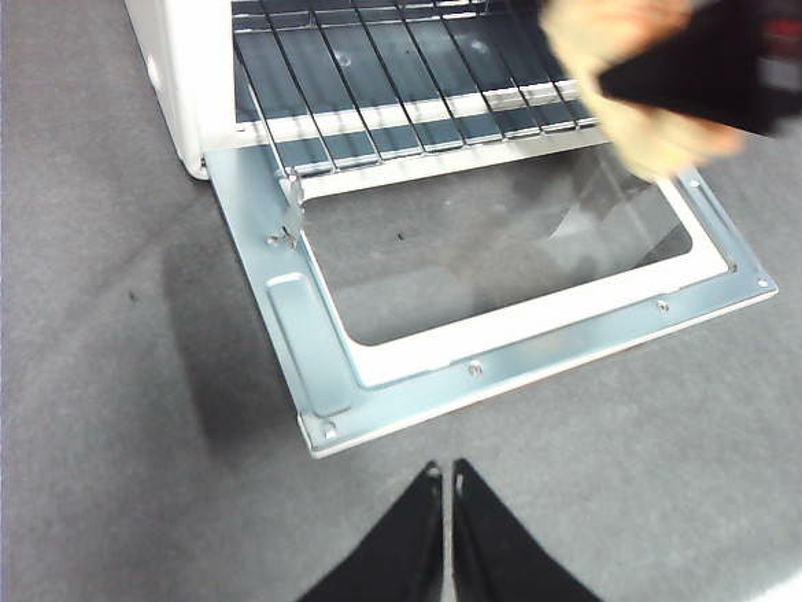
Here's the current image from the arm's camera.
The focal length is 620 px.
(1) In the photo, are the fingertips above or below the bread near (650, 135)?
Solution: below
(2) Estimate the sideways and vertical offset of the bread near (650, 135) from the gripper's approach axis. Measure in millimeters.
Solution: right 87 / up 56
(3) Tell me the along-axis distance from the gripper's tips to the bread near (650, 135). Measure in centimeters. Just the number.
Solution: 16.8
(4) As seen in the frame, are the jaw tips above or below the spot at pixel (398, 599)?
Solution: above
